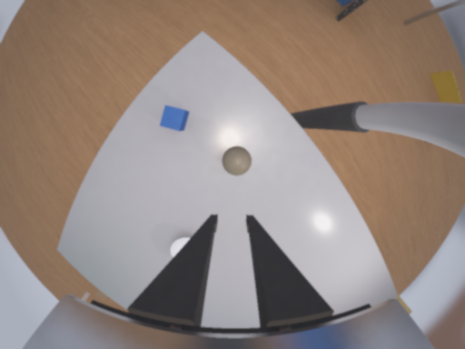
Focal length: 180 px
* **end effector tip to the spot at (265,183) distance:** 32.2 cm
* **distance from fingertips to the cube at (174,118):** 29.5 cm
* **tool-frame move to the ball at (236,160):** right by 0.8 cm, up by 1.1 cm, forward by 23.6 cm
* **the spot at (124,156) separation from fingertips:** 41.0 cm
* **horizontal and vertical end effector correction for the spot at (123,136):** left by 28.6 cm, up by 7.0 cm
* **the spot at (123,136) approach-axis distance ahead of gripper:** 29.1 cm
